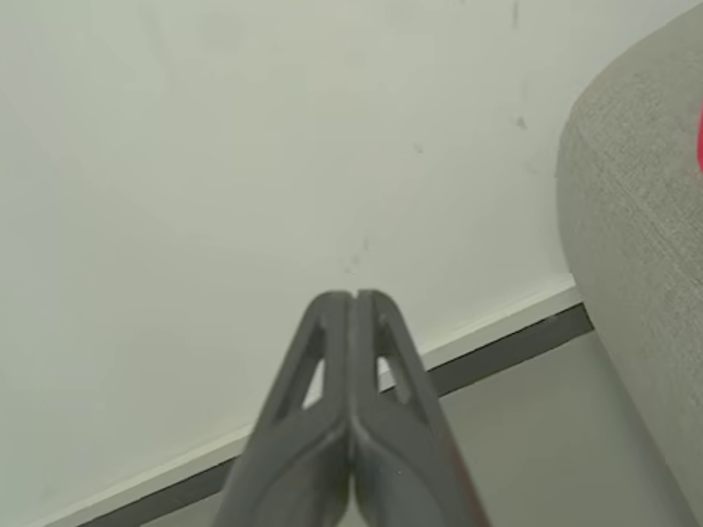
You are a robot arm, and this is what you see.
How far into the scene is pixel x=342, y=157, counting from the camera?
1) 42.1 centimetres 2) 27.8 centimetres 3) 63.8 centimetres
3) 63.8 centimetres
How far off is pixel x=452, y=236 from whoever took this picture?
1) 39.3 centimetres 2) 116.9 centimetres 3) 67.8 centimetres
3) 67.8 centimetres
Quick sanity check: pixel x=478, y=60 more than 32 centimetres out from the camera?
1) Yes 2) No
1) Yes
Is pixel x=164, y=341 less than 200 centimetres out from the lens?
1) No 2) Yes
2) Yes
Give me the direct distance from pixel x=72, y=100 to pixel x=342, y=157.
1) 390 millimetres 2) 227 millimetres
2) 227 millimetres
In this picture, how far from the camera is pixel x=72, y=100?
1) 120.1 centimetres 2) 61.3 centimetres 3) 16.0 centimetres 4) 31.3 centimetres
2) 61.3 centimetres
